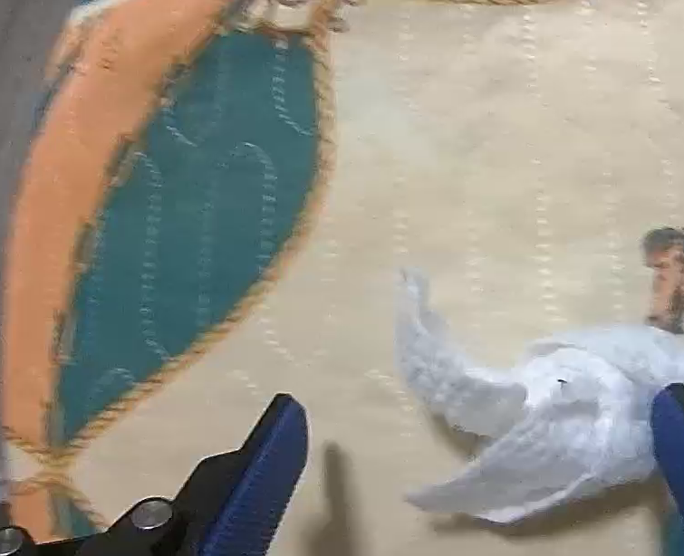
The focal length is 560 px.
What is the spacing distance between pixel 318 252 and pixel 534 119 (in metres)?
0.071

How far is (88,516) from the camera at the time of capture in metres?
0.151

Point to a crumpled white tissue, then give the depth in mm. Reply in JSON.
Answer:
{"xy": [563, 428], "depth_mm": 103}

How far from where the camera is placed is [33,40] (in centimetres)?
53.4

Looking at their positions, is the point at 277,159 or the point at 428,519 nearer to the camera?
the point at 428,519

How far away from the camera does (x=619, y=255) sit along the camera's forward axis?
0.136 metres

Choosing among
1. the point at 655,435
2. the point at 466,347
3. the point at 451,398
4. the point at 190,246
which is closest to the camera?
the point at 655,435

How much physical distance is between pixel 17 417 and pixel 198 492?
0.119m

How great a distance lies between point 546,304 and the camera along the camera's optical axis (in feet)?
0.454

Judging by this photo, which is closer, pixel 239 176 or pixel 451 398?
pixel 451 398

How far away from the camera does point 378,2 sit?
0.160 metres

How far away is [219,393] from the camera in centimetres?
15.1

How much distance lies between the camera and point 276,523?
0.099 meters

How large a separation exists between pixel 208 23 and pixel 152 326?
0.321 ft

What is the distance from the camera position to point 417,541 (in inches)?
5.22

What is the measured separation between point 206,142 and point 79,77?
0.216ft

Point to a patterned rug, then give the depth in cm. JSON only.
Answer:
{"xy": [572, 93], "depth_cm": 14.6}

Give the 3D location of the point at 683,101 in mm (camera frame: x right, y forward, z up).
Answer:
(100, 138, 53)

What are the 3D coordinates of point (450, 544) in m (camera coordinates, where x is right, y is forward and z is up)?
(0.025, 0.131, -0.069)
